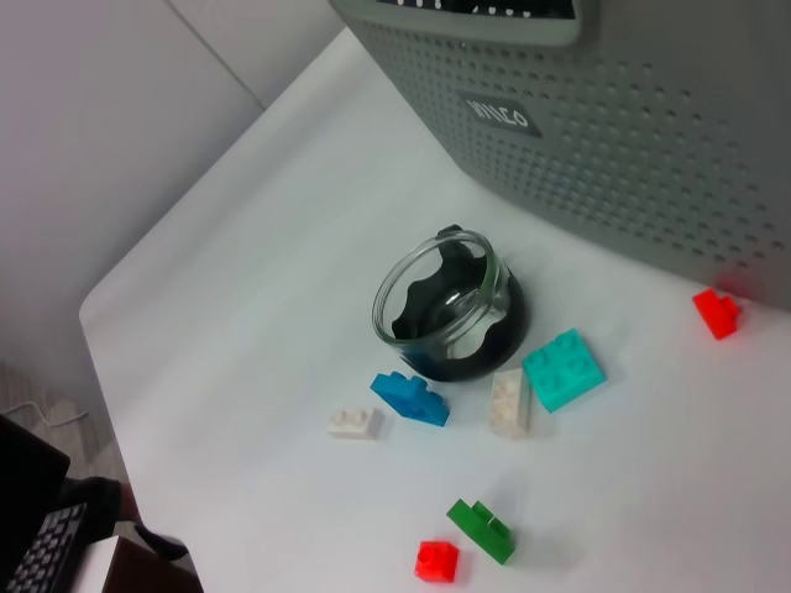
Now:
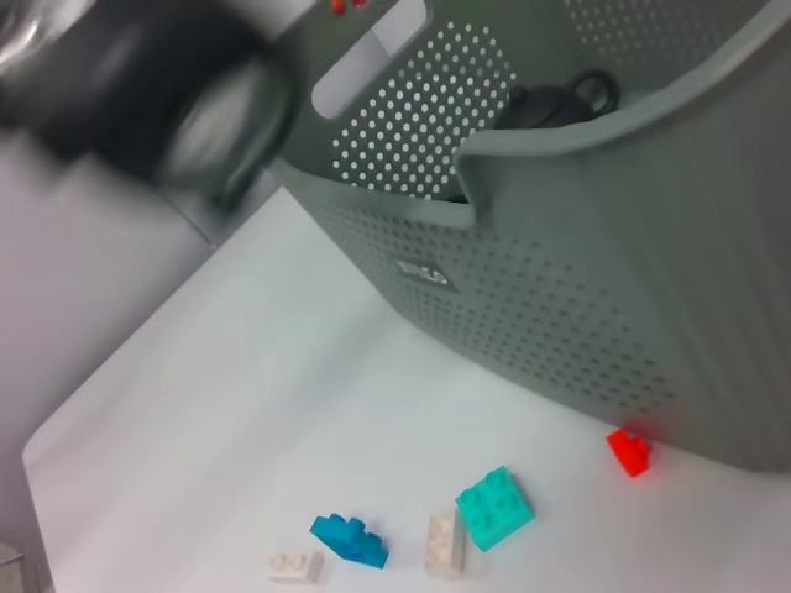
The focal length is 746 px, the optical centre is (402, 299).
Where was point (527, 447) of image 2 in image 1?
[600, 309]
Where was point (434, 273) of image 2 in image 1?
[514, 114]
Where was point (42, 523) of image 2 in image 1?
[103, 377]
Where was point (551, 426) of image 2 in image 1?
[629, 288]
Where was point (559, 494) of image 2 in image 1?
[635, 357]
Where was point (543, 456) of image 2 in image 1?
[618, 318]
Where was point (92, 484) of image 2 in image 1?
[150, 341]
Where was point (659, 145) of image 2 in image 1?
out of view
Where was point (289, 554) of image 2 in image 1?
[350, 410]
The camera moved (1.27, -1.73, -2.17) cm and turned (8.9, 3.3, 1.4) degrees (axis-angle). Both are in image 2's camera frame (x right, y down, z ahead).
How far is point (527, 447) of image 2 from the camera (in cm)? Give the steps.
Same point in image 1: (600, 309)
Lens distortion: small
Without the rotation = (600, 309) rotated by (-8.9, -3.3, -1.4) degrees = (559, 421)
Disparity in x = 559 - 527 = 32 px
Pixels from centre = 559 - 402 = 157 px
Depth = (focal length · move right - pixels from centre · move ahead) / disparity = (746 · 1.27 - 157 · (-2.17)) / 32 = (947.42 - (-340.69)) / 32 = 1288.11 / 32 = 40.3 cm
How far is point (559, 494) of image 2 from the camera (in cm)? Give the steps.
Same point in image 1: (635, 357)
Lens distortion: small
Without the rotation = (635, 357) rotated by (-8.9, -3.3, -1.4) degrees = (596, 469)
Disparity in x = 596 - 559 = 37 px
Pixels from centre = 596 - 402 = 194 px
Depth = (focal length · move right - pixels from centre · move ahead) / disparity = (746 · 1.27 - 194 · (-2.17)) / 37 = (947.42 - (-420.98)) / 37 = 1368.4 / 37 = 37.0 cm
